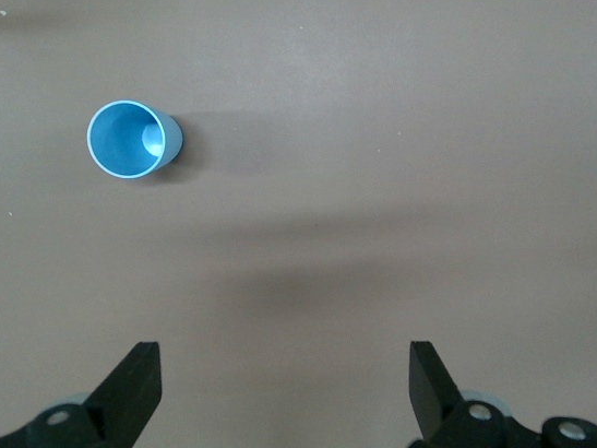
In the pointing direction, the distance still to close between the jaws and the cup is 354 millimetres.
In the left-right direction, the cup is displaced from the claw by 207 millimetres to the left.
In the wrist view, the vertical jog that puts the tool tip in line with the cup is 93 millimetres up.
